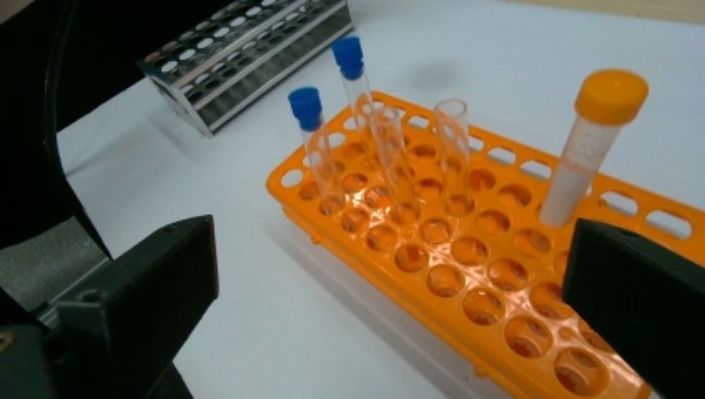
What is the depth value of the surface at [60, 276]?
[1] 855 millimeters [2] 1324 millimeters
2
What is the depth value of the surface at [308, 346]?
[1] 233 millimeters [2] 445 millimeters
1
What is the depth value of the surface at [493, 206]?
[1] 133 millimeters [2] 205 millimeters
2
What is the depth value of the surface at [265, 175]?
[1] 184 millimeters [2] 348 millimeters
2
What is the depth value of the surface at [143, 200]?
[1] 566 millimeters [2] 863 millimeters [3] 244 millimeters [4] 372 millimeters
4
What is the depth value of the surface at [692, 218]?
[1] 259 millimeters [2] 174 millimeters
2
